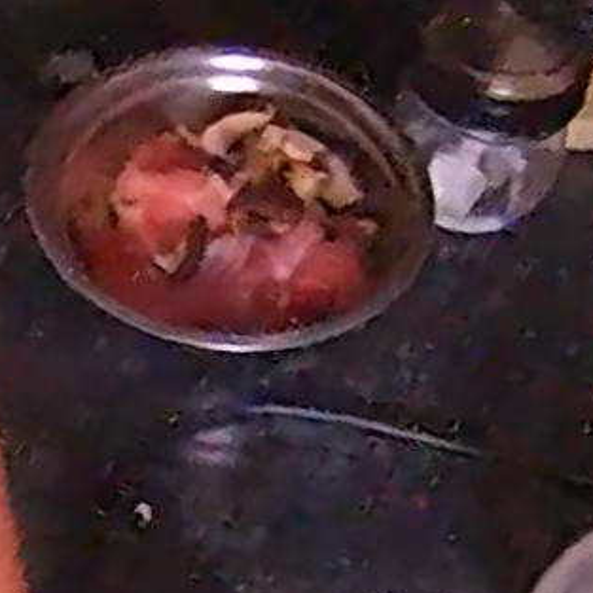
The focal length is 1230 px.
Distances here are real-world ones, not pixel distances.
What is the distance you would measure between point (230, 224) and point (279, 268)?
0.03 metres

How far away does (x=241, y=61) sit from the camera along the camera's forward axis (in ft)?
1.80

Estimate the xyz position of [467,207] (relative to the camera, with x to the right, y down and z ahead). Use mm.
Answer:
(76, -40, 555)

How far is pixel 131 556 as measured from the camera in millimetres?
465

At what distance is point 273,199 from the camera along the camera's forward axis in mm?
503

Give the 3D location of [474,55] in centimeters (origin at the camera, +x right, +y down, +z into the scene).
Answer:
(7.9, -10.8, 54.7)

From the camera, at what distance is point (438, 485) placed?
0.48m

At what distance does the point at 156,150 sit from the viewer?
54.6cm

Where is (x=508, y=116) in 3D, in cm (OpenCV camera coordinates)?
(9.1, -7.8, 53.0)

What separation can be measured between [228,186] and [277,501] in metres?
0.13

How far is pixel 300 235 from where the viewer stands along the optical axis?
0.50 m

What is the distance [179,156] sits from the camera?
542 millimetres

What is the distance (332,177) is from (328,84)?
4.1 centimetres

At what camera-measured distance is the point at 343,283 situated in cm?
49.3

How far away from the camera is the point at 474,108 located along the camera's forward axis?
0.53 meters
